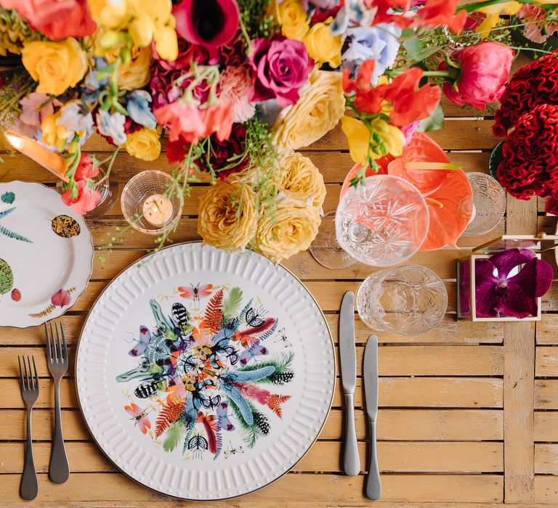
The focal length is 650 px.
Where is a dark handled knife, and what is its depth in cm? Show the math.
Pixel: (348, 381)
Edges: (346, 292), (351, 475)
Span in the image = √((351 − 346)² + (475 − 292)²) = 183 px
Real span ≈ 22.9 cm
Depth = focal length × real span ÷ span in the image = 650 × 22.9 ÷ 183 = 81.3 cm
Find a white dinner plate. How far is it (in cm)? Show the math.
Pixel: (204, 371)
Edges: (75, 374), (335, 369)
Span in the image = √((335 − 75)² + (374 − 369)²) = 260 px
Real span ≈ 32.5 cm
Depth = focal length × real span ÷ span in the image = 650 × 32.5 ÷ 260 = 81.2 cm
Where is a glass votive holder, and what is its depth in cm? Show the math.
Pixel: (151, 202)
Edges: (139, 173), (163, 232)
Span in the image = √((163 − 139)² + (232 − 173)²) = 64 px
Real span ≈ 7.8 cm
Depth = focal length × real span ÷ span in the image = 650 × 7.8 ÷ 64 = 79.2 cm
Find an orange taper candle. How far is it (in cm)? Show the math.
Pixel: (38, 153)
Edges: (5, 132), (68, 179)
Span in the image = √((68 − 5)² + (179 − 132)²) = 79 px
Real span ≈ 8.6 cm
Depth = focal length × real span ÷ span in the image = 650 × 8.6 ÷ 79 = 70.8 cm
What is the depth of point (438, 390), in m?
0.830
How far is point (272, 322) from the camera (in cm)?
81.6
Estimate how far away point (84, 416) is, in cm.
80.4
